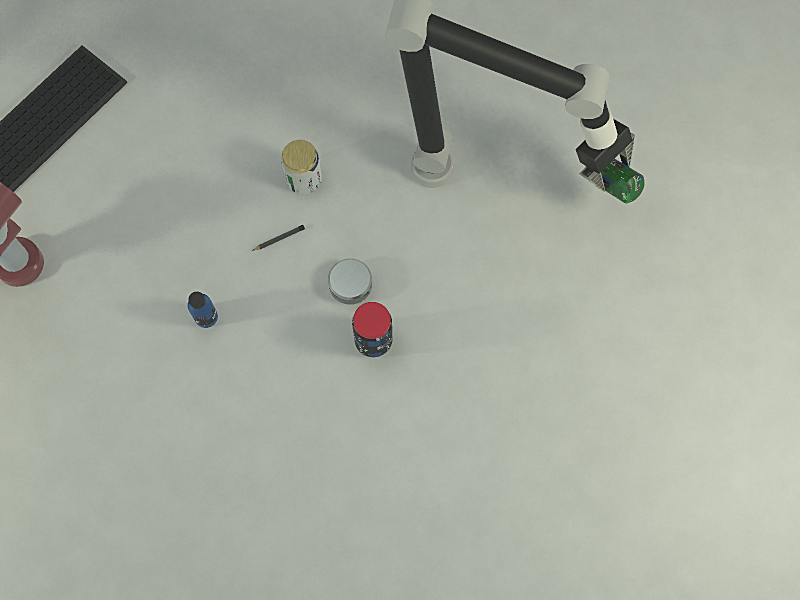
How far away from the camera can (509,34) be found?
2.292 metres

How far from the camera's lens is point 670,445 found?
2015 millimetres

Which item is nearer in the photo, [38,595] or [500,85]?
[38,595]

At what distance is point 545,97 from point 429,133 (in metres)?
0.367

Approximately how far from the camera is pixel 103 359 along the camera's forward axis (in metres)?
2.066

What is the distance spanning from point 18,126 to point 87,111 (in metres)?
0.141

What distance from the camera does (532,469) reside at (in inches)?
78.76

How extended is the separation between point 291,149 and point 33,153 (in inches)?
21.17

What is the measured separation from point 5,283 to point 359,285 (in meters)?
0.688

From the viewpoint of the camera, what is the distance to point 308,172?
6.854ft

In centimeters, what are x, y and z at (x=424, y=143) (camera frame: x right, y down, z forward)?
(4.6, -29.3, 203.7)

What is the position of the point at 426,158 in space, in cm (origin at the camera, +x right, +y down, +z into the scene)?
(5.0, -27.0, 207.0)

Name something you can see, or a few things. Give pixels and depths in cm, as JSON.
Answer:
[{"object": "pencil", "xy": [279, 237], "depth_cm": 213.5}]

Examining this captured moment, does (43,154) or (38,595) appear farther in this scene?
(43,154)

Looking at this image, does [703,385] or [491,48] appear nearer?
[491,48]

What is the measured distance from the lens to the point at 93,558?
1.949 metres

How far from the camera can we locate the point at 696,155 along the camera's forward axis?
2.203m

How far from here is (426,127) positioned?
1.975 m
